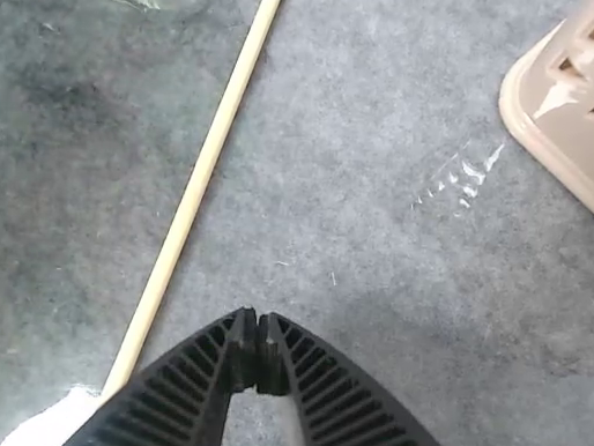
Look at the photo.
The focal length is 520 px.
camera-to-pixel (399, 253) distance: 6.6 inches
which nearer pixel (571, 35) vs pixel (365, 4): pixel (571, 35)
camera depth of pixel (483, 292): 6.5 inches
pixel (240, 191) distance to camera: 6.8 inches
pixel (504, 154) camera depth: 6.8 inches
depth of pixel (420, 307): 6.4 inches
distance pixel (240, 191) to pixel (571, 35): 4.1 inches
